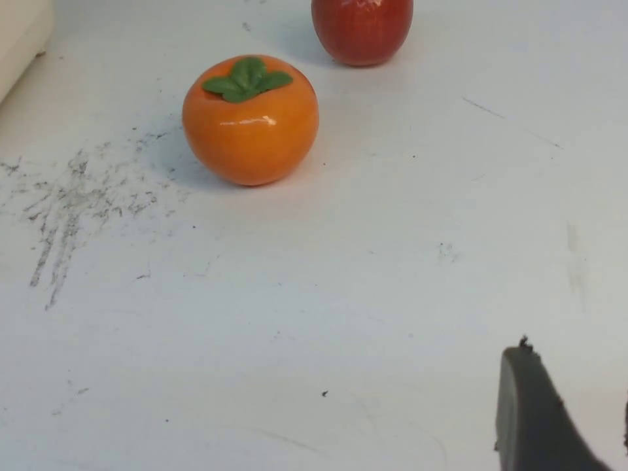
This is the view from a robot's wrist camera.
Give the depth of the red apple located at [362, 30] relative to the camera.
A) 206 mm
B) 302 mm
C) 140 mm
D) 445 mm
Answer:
D
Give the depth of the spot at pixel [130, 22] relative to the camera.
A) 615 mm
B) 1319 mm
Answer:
A
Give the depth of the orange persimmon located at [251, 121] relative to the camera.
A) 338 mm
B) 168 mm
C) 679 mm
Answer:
A
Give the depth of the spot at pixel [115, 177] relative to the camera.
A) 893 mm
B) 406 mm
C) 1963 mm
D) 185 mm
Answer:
B
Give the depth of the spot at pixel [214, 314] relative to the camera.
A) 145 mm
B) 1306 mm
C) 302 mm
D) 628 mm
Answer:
C
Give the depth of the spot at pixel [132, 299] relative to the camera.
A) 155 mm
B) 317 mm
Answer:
B
